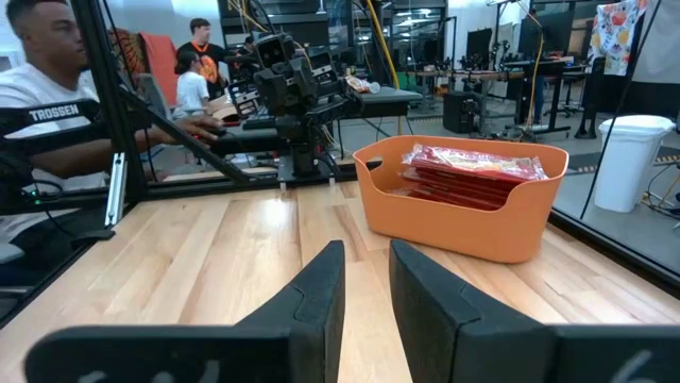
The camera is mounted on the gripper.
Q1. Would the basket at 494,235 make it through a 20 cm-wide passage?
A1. no

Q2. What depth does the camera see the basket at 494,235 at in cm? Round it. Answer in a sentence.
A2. I'd estimate 42 cm.

